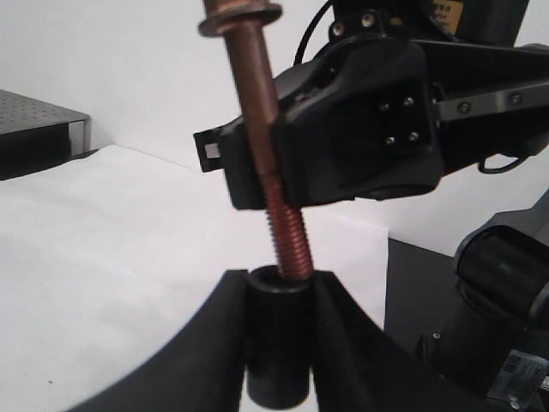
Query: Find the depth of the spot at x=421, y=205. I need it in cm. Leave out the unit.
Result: 71
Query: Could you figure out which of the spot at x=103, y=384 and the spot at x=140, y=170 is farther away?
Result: spot at x=140, y=170
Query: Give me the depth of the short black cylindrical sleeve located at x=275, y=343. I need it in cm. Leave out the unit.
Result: 11
